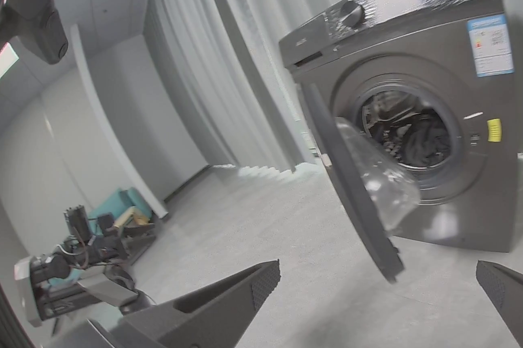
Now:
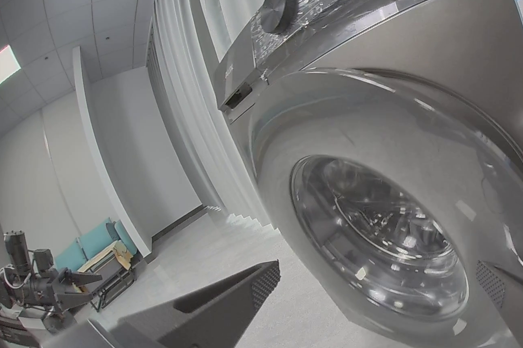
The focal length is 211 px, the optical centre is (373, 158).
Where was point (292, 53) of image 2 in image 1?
[359, 38]
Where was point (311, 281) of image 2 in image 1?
[331, 209]
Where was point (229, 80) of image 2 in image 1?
[300, 48]
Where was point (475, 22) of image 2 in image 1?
[452, 38]
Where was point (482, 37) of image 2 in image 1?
[454, 44]
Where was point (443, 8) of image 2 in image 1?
[439, 31]
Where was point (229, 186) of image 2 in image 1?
[244, 141]
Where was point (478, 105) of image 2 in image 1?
[451, 72]
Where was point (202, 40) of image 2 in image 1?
[221, 7]
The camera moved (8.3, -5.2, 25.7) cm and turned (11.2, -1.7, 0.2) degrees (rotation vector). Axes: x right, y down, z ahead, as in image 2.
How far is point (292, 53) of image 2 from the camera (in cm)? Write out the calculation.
Same point in image 1: (359, 38)
Lens distortion: too large to triangulate
Estimated depth ≈ 23.6 cm
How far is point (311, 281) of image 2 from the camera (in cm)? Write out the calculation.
Same point in image 1: (331, 209)
Lens distortion: too large to triangulate
Estimated depth ≈ 89.2 cm
